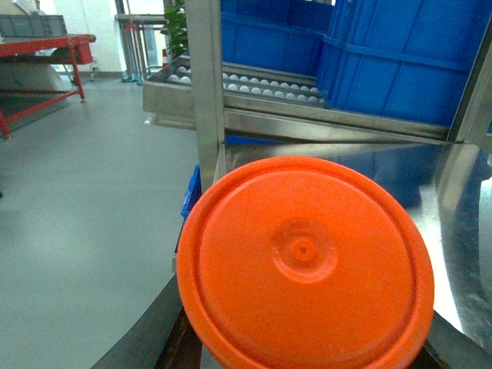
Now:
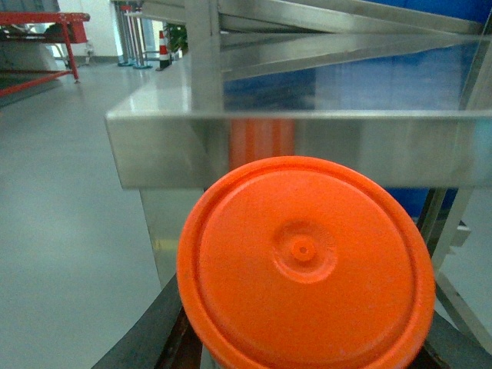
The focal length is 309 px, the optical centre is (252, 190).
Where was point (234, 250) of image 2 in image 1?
moved
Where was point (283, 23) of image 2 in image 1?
[278, 135]
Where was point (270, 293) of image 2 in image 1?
moved
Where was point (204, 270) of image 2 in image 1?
moved
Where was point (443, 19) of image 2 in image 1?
[415, 126]
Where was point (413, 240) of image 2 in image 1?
on the gripper
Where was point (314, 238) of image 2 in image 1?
moved
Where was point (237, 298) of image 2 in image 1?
moved
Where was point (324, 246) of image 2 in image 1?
moved
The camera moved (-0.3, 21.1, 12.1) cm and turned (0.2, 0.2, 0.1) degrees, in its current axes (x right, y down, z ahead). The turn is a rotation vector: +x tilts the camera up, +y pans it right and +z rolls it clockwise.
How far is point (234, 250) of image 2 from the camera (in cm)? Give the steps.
Same point in image 1: it moved, so can't triangulate
Depth by eye ≈ 6.3 cm
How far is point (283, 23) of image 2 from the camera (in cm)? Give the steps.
Same point in image 1: (278, 135)
Lens distortion: small
Without the rotation = (278, 135) rotated by (-0.2, -0.2, -0.1) degrees = (277, 136)
Shift in y = 136 - 23 = 113 px
Pixels from centre = 136 - 190 = -54 px
Depth = (focal length × move down - pixels from centre × move ahead) / shift = (309 × 21.1 - (-54) × 12.1) / 113 = (6519.9 - (-653.4)) / 113 = 7173.3 / 113 = 63.5 cm
